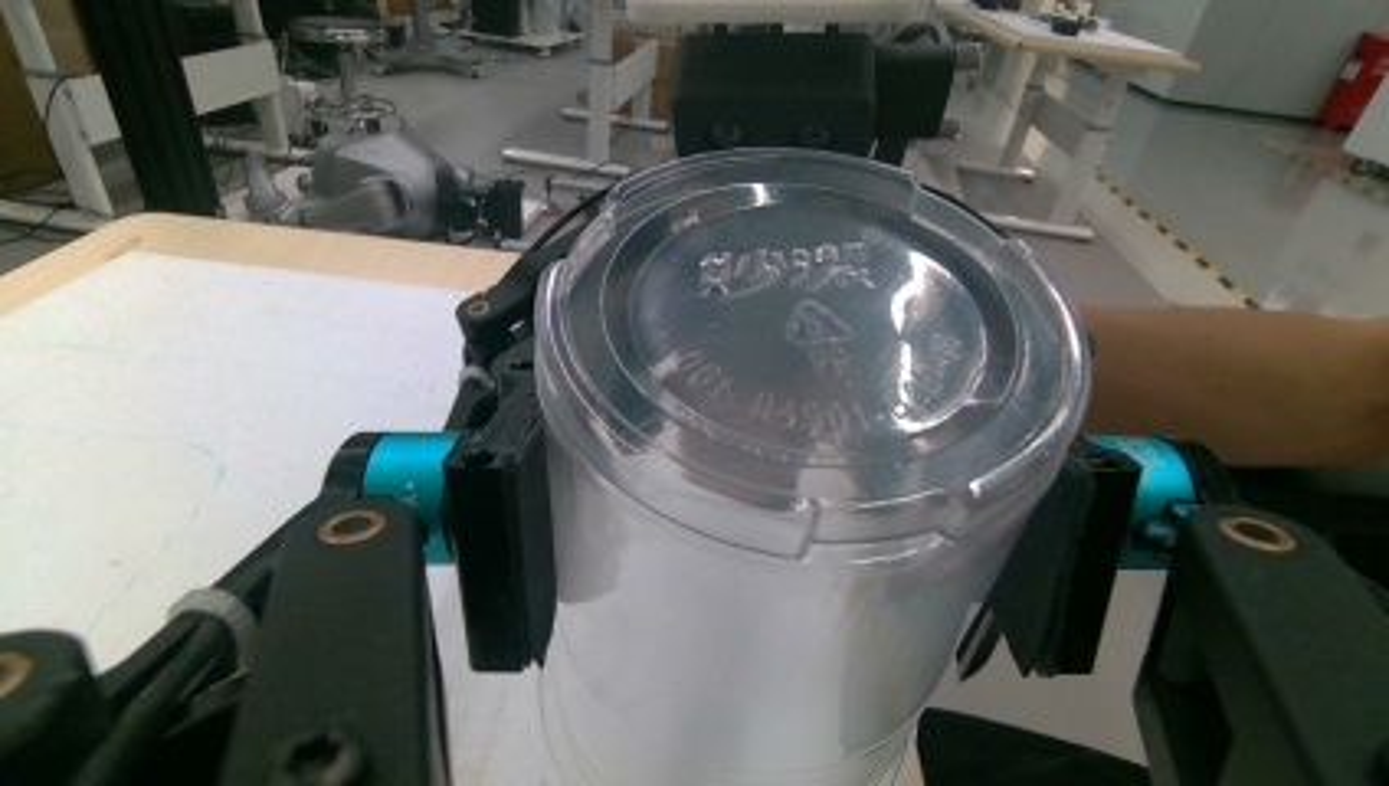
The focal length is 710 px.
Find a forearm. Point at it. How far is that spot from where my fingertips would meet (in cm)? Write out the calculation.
Where the fingertips would meet: pixel (755, 439), depth ≈ 11.4 cm
Forearm: pixel (1259, 384), depth ≈ 30.8 cm
Ahead = object depth - fingertip depth = 30.8 - 11.4 = 19.4 cm
Right of the fingertips ≈ 23.7 cm
Down from the fingertips ≈ -1.1 cm
Total distance = √(ahead² + right² + down²) = √(19.4² + 23.7² + (-1.1)²) = 30.6 cm
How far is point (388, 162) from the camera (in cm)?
181.4
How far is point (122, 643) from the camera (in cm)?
26.1
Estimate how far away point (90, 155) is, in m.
1.73
